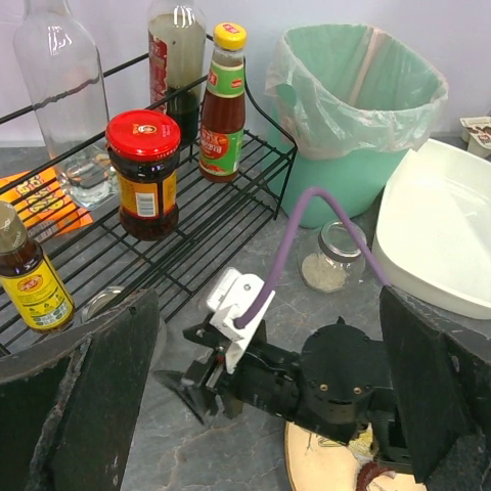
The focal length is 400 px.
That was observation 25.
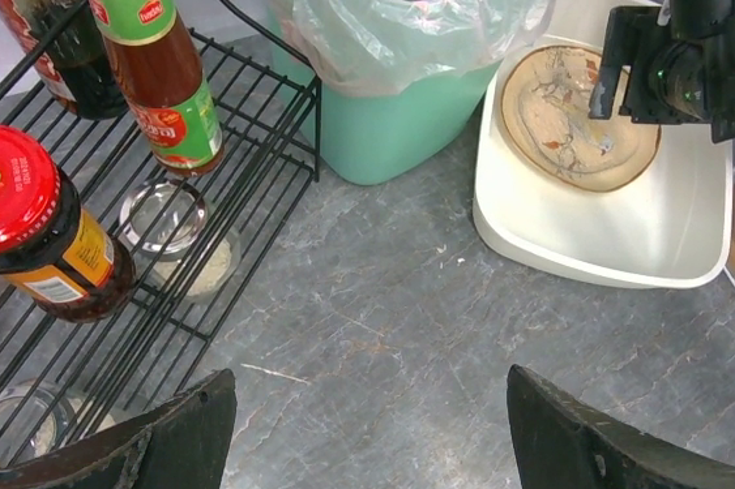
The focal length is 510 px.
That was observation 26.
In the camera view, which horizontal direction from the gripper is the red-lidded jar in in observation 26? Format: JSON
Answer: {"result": "left"}
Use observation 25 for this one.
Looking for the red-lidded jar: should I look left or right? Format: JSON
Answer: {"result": "left"}
